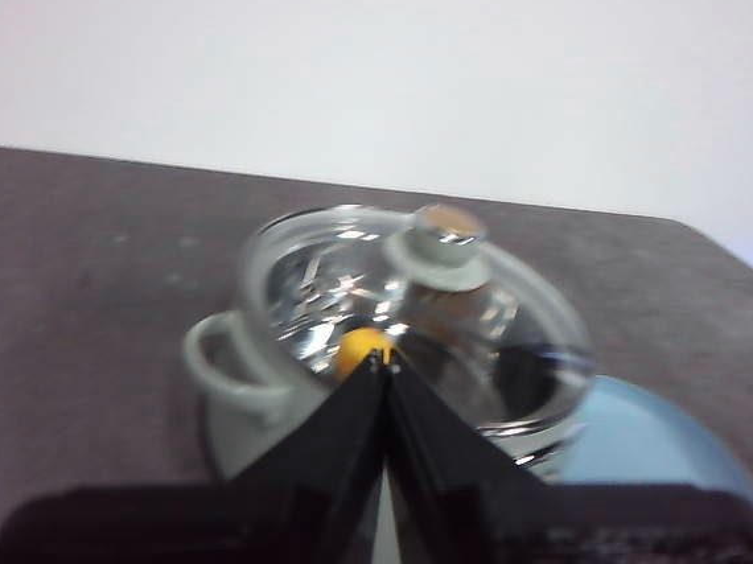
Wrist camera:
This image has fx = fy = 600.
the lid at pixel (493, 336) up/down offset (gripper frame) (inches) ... down 6
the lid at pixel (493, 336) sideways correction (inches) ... right 3
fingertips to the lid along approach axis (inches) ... 12
